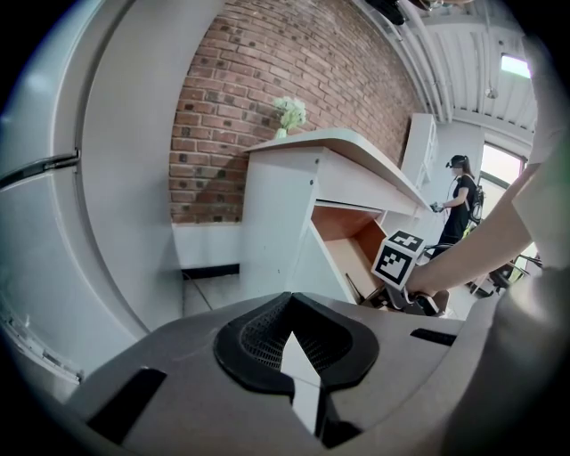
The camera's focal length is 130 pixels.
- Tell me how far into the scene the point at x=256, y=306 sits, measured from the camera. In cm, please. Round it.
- 8 centimetres.
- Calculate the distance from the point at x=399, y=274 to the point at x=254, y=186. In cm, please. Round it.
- 47 centimetres.
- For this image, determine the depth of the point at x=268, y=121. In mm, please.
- 589 millimetres.
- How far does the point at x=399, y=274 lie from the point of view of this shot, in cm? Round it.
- 18 centimetres.
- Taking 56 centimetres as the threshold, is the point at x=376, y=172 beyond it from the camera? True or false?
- False.
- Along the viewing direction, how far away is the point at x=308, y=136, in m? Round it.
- 0.16 metres.
